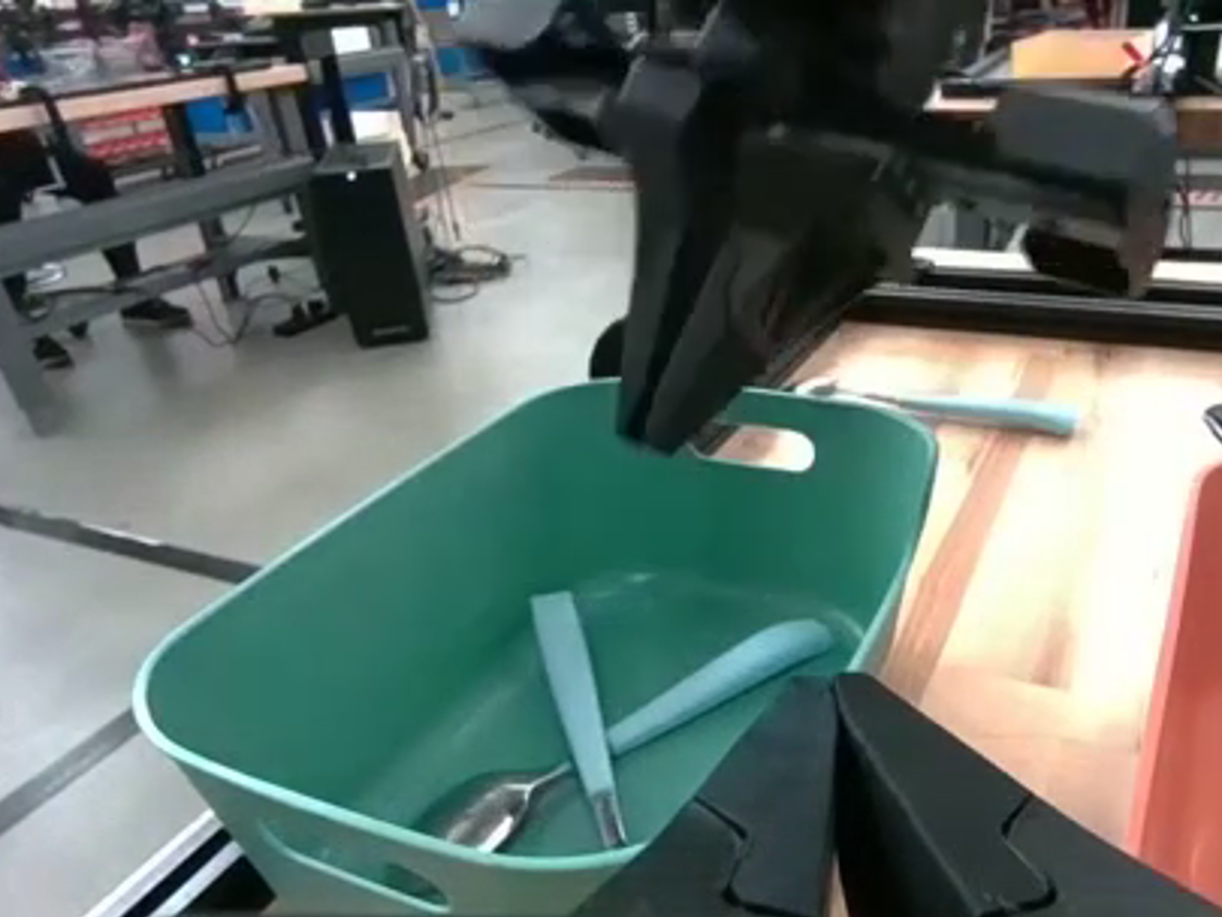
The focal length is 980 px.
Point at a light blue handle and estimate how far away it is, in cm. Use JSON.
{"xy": [792, 644], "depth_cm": 32.3}
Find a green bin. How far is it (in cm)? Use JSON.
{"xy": [342, 692], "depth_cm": 26.8}
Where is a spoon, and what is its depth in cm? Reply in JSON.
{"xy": [478, 818], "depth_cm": 26.8}
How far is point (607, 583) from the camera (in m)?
0.367
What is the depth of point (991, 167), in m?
0.209
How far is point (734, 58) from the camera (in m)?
0.225
